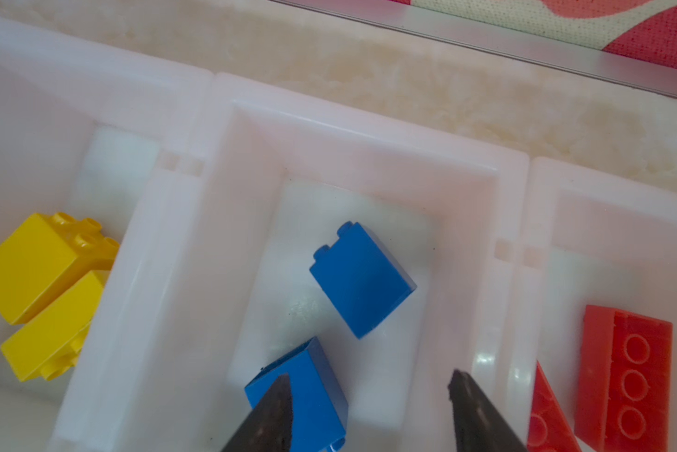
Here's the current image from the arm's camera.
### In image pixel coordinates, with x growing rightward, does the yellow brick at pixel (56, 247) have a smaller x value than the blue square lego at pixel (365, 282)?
yes

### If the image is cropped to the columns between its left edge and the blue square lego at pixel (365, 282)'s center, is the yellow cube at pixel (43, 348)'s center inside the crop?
yes

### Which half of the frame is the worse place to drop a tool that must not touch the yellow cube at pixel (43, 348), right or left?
left

